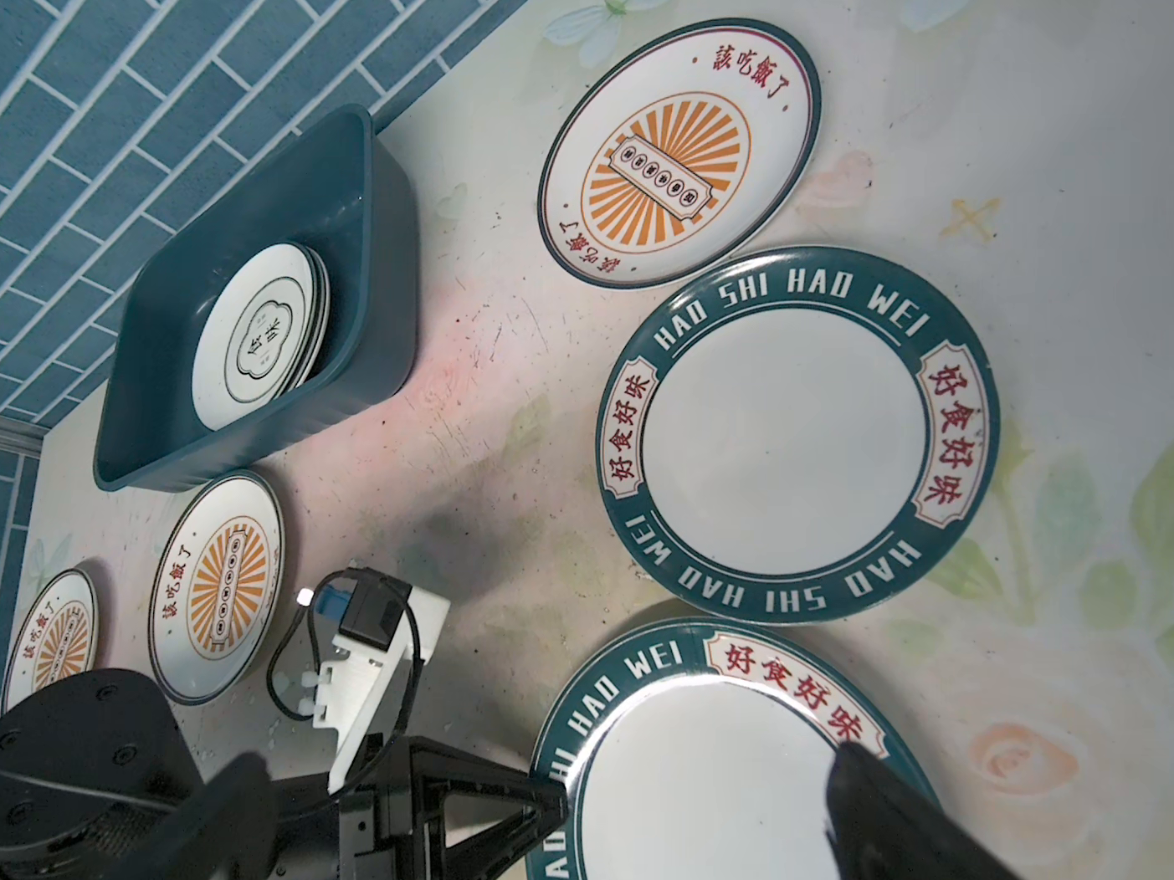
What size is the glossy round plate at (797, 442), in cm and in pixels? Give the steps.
Actual size ≈ 17.9 cm
Edge pixels: (727, 265), (867, 606)
Size in pixels = √((867 - 727)² + (606 - 265)²) = 369 px
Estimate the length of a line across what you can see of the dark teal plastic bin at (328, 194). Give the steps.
Actual size ≈ 35.8 cm
Edge pixels: (98, 434), (417, 215)
Size in pixels = √((417 - 98)² + (434 - 215)²) = 387 px
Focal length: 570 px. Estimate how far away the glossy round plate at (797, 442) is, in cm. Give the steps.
Depth = focal length × actual size / size in pixels = 570 × 17.9 / 369 = 27.7 cm
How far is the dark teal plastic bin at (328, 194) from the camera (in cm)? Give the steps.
Depth = focal length × actual size / size in pixels = 570 × 35.8 / 387 = 52.7 cm
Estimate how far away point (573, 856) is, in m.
0.279
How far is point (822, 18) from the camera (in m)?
0.349
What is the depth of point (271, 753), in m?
0.410
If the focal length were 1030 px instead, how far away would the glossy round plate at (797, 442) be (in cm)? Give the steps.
Depth = focal length × actual size / size in pixels = 1030 × 17.9 / 369 = 50.0 cm
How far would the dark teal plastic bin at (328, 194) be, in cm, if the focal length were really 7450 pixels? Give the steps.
Depth = focal length × actual size / size in pixels = 7450 × 35.8 / 387 = 689.2 cm
